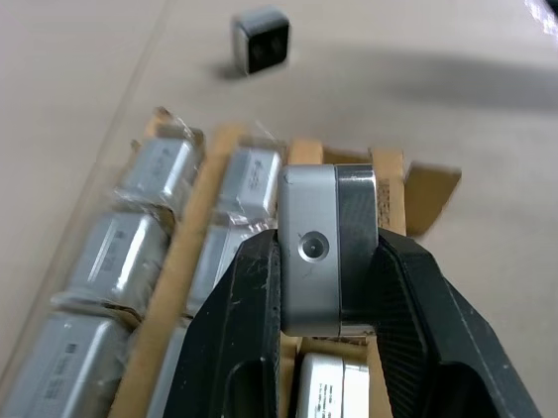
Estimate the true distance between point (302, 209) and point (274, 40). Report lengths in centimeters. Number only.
24.1
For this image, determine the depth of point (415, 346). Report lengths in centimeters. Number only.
6.2
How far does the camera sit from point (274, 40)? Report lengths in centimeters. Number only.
29.5
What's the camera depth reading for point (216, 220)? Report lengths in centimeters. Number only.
16.5
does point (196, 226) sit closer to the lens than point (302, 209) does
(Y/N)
N
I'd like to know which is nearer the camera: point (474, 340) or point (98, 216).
point (474, 340)
